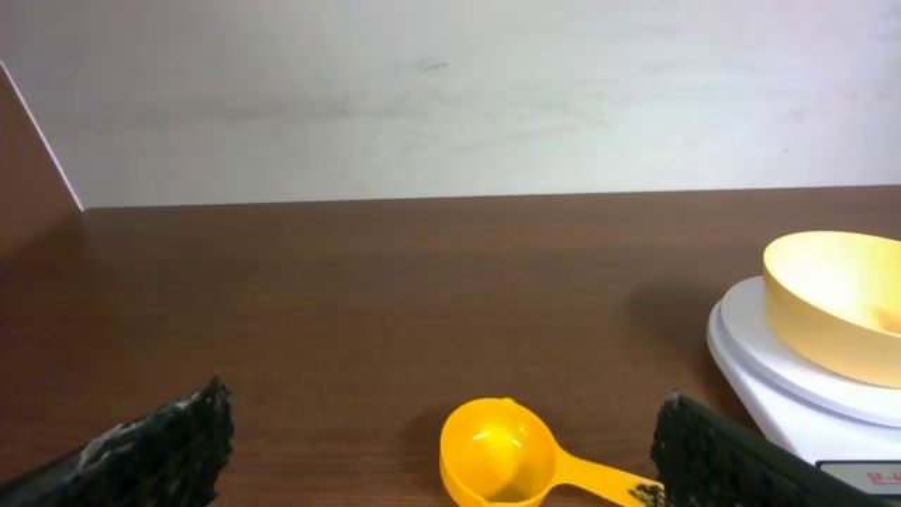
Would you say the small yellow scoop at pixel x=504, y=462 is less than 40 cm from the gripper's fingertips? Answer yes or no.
yes
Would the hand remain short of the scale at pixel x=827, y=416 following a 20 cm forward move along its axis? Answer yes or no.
no
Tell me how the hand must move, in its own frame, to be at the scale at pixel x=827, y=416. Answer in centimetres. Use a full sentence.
It's 22.1 cm right, 12.9 cm down and 12.6 cm forward in the gripper's frame.
